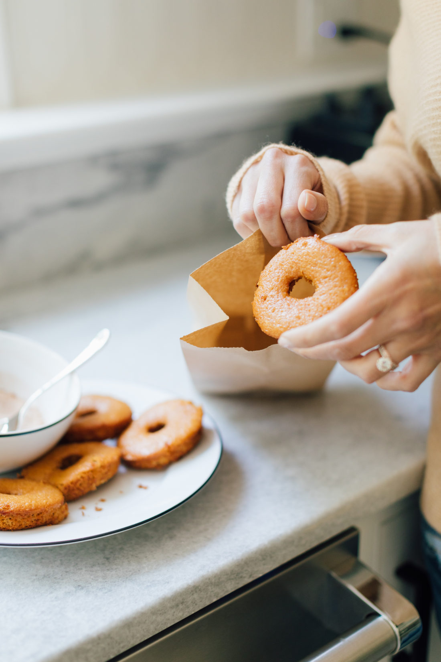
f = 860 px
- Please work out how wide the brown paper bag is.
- Close to 4.6 in.
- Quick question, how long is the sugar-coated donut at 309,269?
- 3.1 in, roughly.
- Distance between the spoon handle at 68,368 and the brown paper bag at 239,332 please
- approx 5.8 in
